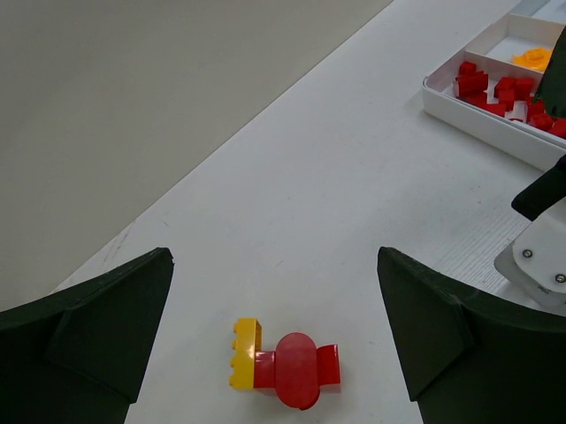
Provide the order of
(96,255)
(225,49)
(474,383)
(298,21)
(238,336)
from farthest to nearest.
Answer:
(96,255), (298,21), (225,49), (238,336), (474,383)

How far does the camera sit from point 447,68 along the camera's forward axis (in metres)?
0.451

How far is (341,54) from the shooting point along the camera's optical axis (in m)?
0.609

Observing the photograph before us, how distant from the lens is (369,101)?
0.522 meters

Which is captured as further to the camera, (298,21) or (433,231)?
(298,21)

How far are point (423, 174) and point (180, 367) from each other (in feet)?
1.233

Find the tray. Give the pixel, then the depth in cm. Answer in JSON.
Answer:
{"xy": [482, 120], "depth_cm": 38.7}

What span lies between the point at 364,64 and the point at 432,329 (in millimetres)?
562

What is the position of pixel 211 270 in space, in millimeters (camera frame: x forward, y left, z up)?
(473, 101, -74)

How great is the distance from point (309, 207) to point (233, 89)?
242 mm

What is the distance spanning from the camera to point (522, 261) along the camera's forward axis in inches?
7.84

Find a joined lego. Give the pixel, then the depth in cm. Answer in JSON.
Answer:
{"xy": [281, 368], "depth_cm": 30.7}

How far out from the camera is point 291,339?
1.049ft

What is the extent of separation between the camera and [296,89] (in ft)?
1.996

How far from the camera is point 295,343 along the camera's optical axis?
317mm

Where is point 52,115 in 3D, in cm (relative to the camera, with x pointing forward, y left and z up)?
(43.7, 29.8, 13.0)

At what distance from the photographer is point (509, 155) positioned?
0.388 metres

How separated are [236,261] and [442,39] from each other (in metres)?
0.458

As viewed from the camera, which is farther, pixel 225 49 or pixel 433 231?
pixel 225 49
